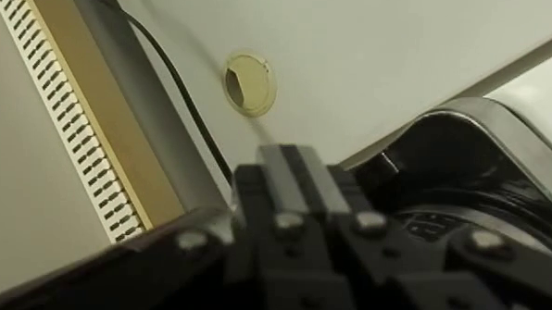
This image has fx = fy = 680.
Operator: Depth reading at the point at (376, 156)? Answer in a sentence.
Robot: Along the camera's viewing axis, the point at (376, 156) is 402 mm out.
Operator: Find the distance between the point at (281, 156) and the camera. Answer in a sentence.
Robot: The distance between the lens and the point at (281, 156) is 165 mm.
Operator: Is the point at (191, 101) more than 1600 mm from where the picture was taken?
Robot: No
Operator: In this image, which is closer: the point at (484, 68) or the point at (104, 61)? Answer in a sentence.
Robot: Between the point at (484, 68) and the point at (104, 61), the lens is nearest to the point at (484, 68).
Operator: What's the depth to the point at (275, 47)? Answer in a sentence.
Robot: From the viewpoint of this photo, the point at (275, 47) is 649 mm away.
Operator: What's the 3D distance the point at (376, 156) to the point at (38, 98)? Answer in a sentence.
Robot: The vector from the point at (376, 156) to the point at (38, 98) has a length of 411 mm.
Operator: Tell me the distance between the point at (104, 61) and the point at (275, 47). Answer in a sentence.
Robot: As the crow flies, the point at (104, 61) to the point at (275, 47) is 182 mm.
